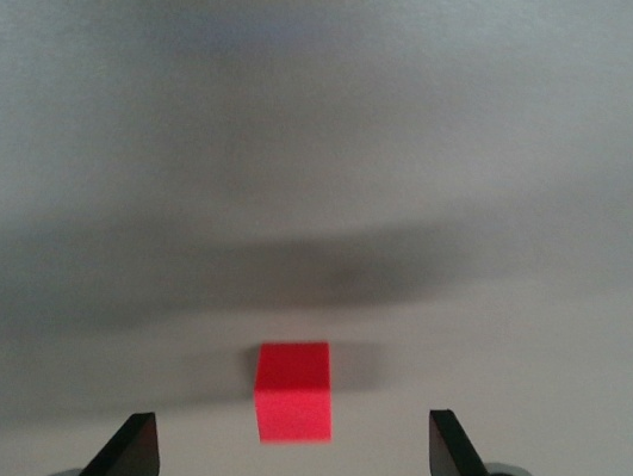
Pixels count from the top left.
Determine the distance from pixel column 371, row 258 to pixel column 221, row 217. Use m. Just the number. 0.070
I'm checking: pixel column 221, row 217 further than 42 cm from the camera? no
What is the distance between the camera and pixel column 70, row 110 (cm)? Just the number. 18.4
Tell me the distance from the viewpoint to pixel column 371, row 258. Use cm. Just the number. 21.3
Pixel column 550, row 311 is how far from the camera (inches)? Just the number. 8.9
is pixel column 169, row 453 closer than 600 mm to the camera yes
